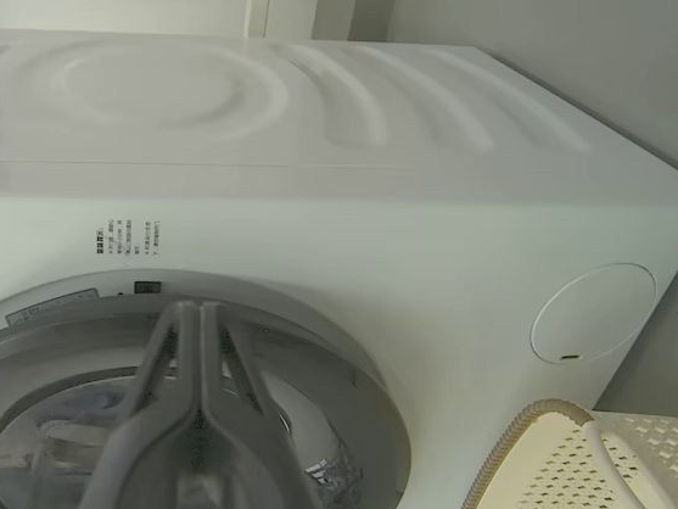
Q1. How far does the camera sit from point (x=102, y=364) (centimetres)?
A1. 39.4

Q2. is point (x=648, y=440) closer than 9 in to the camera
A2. No

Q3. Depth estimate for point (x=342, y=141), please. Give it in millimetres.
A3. 492

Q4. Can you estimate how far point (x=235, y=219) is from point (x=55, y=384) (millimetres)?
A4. 188

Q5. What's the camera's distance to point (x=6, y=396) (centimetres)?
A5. 40.8

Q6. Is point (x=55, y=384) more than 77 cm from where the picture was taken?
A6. No

